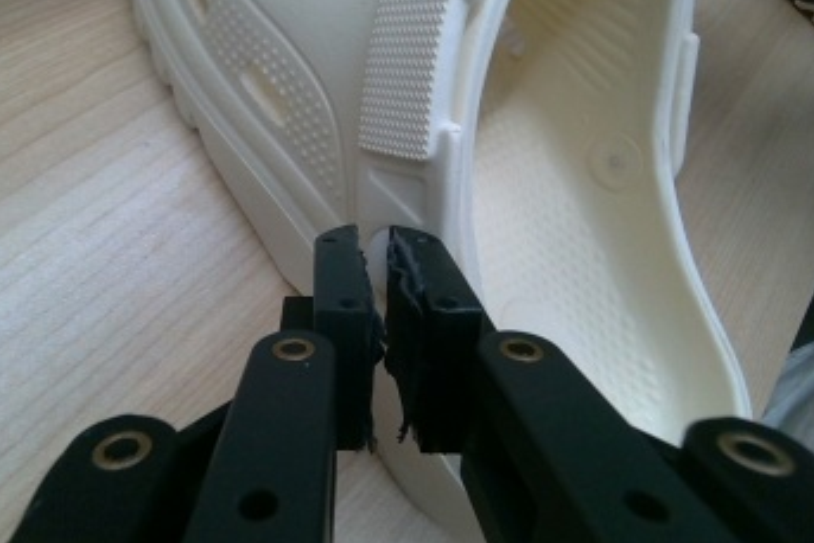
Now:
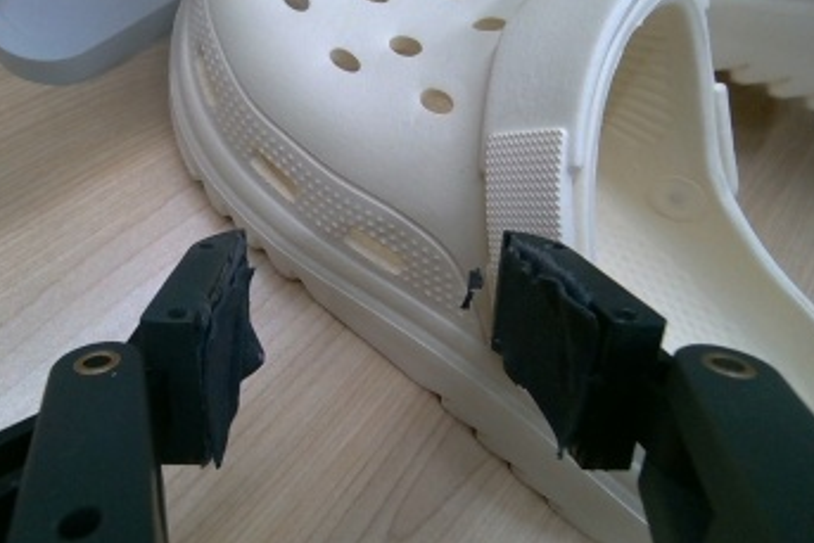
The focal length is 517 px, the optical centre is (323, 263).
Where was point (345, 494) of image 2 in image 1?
hidden
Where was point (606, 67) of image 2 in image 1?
out of view
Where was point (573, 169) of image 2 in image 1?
moved
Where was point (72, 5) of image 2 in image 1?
out of view
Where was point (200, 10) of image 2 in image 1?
out of view
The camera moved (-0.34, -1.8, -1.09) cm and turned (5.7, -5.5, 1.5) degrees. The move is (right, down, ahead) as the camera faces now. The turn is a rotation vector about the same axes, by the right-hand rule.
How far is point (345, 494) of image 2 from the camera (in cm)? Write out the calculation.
Match in image 1: hidden, so can't triangulate
Depth ≈ 15.3 cm
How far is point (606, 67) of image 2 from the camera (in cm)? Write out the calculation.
Match in image 1: out of view, so can't triangulate
Depth ≈ 9.9 cm
